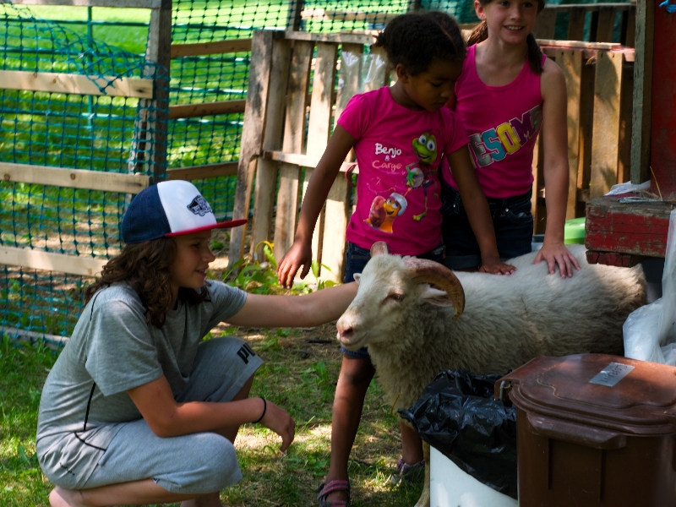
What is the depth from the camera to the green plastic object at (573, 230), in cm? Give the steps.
Edges: (574, 218), (574, 243)
Physical span parallel to the image plane ≈ 14.5 cm
Span in pixels = 243 - 218 = 25 px
Focal length ≈ 760 px
Distance from the camera = focal length * physical span / span in pixels = 760 * 14.5 / 25 = 440.8 cm
